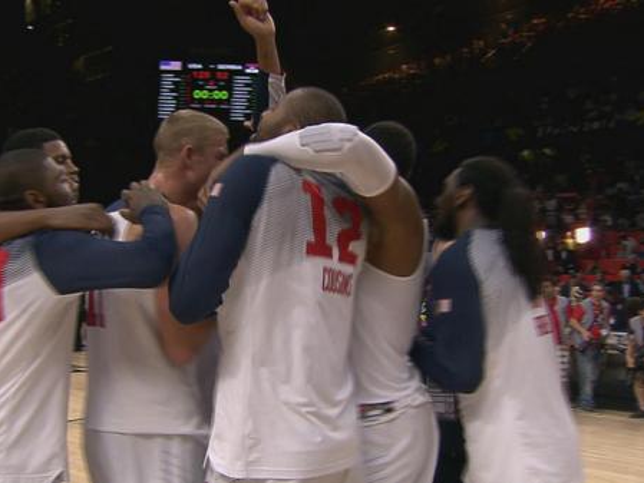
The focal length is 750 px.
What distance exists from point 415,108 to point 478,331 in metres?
16.7

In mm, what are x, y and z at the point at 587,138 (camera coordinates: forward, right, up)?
(17464, 6051, 2358)

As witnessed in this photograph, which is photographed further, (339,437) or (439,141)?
(439,141)

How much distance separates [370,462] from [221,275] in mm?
590

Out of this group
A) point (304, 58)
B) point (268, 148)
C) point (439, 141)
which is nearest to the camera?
point (268, 148)

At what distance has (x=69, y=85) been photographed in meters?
15.7

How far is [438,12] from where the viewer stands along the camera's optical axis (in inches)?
669

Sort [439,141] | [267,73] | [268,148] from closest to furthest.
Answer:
[268,148] → [267,73] → [439,141]

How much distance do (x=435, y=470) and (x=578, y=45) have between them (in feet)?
51.0

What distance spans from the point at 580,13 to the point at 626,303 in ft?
25.5

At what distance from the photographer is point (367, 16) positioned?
15.4 meters

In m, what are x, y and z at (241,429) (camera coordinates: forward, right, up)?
(1.46, -0.16, -0.37)

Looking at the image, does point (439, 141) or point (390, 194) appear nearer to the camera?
point (390, 194)

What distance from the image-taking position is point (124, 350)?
1767 mm

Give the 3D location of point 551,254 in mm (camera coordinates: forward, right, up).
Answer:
(15036, 4514, -254)

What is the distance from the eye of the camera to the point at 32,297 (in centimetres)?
162

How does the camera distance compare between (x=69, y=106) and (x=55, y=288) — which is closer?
(x=55, y=288)

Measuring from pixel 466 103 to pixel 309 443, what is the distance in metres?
16.9

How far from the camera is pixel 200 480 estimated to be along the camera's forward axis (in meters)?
1.77

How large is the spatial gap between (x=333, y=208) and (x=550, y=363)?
676mm

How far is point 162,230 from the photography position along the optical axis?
1.57 metres

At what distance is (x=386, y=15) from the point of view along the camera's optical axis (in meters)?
15.8

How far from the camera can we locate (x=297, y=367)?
4.86ft
